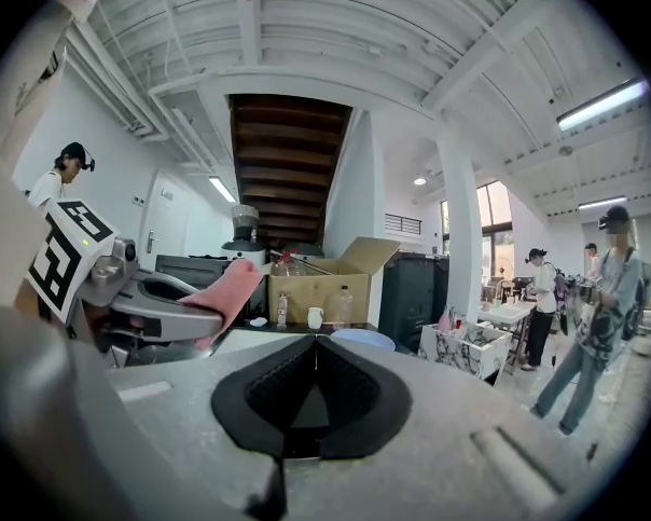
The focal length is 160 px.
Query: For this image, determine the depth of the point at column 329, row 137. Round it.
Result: Roughly 151 centimeters.
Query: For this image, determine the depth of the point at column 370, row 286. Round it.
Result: Roughly 114 centimeters.
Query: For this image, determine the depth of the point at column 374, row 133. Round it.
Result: Roughly 118 centimeters.
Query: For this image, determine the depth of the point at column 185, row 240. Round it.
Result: Roughly 253 centimeters.
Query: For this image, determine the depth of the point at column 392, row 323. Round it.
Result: Roughly 122 centimeters.
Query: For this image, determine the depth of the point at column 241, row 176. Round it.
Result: Roughly 176 centimeters.
